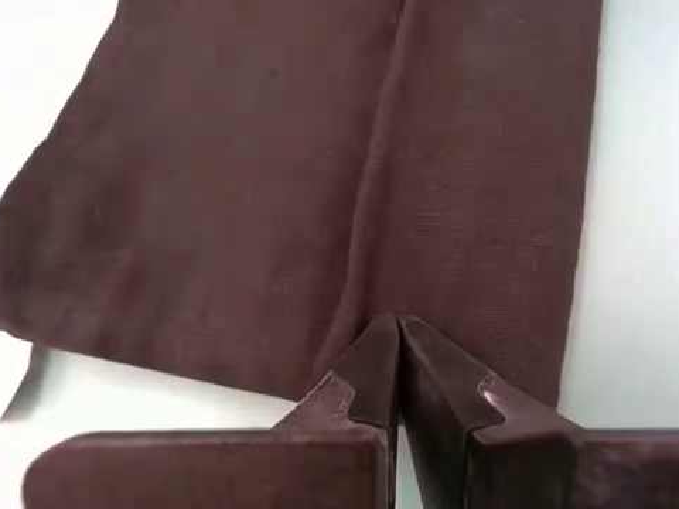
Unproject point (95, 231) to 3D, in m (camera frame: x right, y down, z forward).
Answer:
(-0.079, -0.008, 0.150)

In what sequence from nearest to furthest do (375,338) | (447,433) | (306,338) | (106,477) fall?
(106,477)
(447,433)
(375,338)
(306,338)

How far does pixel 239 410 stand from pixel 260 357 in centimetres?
1.9

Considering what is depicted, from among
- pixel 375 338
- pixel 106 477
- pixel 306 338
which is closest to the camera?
pixel 106 477

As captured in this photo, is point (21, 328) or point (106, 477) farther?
point (21, 328)

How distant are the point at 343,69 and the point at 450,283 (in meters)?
0.079

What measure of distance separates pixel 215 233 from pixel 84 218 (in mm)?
47

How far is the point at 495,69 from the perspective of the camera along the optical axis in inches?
5.41

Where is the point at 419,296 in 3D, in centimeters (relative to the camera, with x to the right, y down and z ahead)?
(2.1, 1.1, 12.0)

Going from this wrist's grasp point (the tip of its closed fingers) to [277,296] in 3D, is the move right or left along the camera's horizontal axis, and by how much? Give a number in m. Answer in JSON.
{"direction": "left", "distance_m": 0.031}

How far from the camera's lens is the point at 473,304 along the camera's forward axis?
117 millimetres

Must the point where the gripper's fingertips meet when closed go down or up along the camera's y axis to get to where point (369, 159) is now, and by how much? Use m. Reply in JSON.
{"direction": "up", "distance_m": 0.048}

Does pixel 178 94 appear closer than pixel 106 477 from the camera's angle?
No

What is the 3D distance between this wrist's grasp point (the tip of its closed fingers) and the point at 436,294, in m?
0.018

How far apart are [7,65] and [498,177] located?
0.234 metres

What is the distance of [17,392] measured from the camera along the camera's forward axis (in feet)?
0.512

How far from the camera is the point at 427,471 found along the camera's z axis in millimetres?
79

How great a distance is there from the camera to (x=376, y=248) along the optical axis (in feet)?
0.414

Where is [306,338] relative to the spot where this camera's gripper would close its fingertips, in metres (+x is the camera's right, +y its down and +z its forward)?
(-0.022, 0.003, 0.015)

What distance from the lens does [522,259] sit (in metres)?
0.119

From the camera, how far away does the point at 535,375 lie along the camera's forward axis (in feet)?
0.359

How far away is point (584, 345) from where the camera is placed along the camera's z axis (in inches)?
4.44

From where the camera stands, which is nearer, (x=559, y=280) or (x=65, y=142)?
(x=559, y=280)

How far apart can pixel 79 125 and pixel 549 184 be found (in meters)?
0.158

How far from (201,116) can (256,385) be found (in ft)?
0.302

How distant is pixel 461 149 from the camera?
132 millimetres

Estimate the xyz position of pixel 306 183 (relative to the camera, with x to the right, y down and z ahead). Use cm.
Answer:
(-1.0, -2.2, 14.0)
